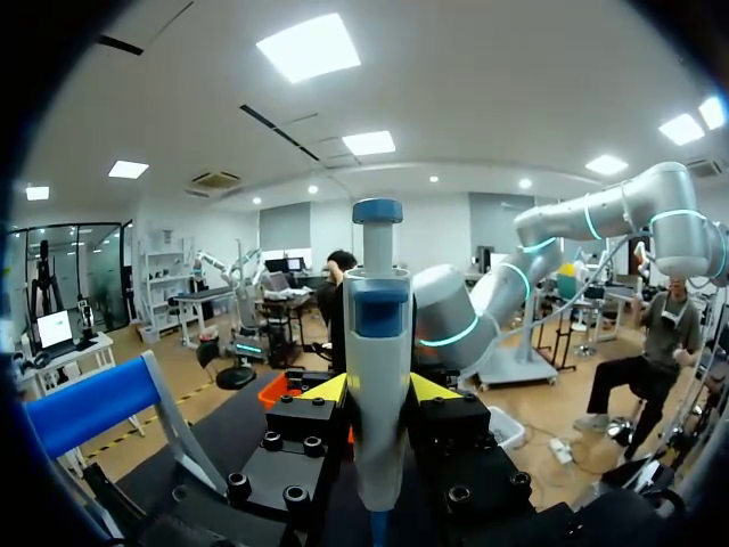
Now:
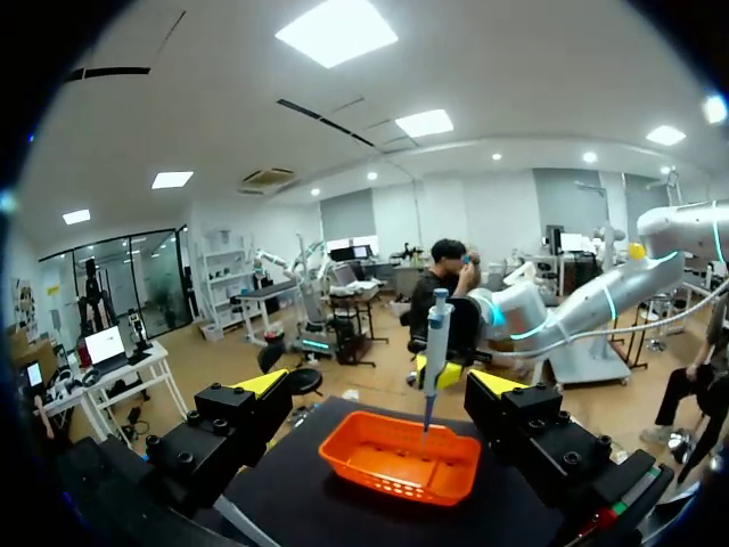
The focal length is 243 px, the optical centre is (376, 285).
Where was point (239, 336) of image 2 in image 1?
[175, 340]
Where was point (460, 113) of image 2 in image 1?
[403, 135]
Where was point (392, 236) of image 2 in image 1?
[325, 250]
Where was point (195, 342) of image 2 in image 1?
[132, 344]
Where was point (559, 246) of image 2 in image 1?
[488, 265]
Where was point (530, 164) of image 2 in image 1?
[466, 188]
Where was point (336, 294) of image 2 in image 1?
[270, 298]
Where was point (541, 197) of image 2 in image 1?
[474, 220]
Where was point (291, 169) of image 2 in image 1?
[238, 175]
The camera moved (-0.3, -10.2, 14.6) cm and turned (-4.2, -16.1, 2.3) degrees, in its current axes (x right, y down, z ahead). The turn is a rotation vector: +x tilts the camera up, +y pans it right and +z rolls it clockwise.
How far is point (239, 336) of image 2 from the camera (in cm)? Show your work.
Same point in image 1: (175, 340)
Lens distortion: too large to triangulate
Estimated depth ≈ 348.2 cm
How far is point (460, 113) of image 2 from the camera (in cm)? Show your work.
Same point in image 1: (403, 135)
Lens distortion: too large to triangulate
Estimated depth ≈ 211.9 cm
